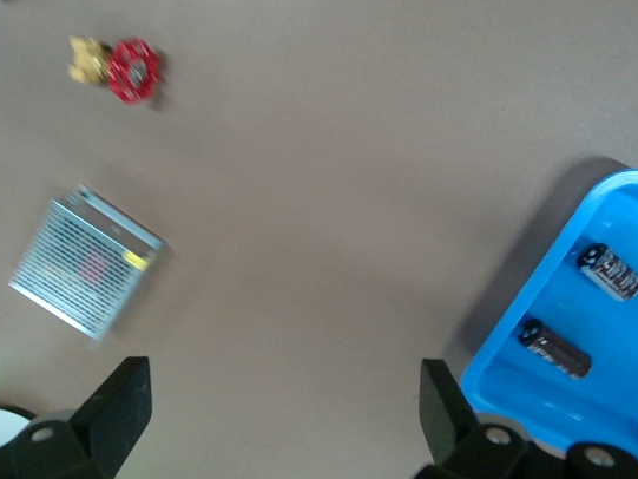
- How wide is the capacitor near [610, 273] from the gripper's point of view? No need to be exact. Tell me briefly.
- Around 0.03 m, I'd say.
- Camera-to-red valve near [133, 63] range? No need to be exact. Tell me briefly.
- Close to 0.36 m.
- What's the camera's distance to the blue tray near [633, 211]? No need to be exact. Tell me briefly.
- Approximately 0.40 m.
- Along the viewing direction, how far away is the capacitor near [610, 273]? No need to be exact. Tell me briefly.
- 0.38 m or so.
